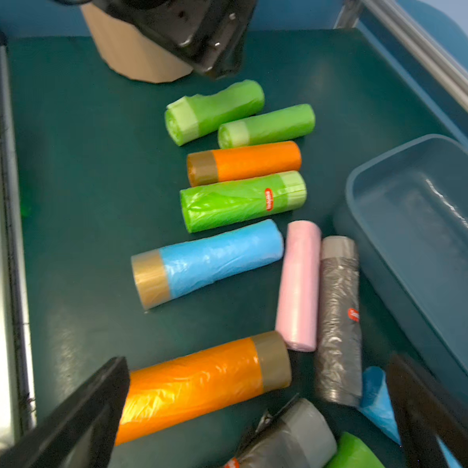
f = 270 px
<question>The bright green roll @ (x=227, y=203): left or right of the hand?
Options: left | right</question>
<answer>left</answer>
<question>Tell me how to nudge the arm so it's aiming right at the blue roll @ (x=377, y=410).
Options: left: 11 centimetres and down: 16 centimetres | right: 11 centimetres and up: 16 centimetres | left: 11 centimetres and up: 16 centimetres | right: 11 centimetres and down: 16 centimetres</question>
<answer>right: 11 centimetres and down: 16 centimetres</answer>
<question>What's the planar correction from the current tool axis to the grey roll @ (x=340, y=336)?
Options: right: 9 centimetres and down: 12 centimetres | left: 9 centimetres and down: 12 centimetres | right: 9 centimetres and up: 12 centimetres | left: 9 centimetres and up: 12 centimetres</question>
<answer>right: 9 centimetres and down: 12 centimetres</answer>
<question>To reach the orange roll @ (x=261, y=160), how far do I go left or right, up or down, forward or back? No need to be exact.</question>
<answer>right: 1 centimetre, up: 0 centimetres and forward: 29 centimetres</answer>
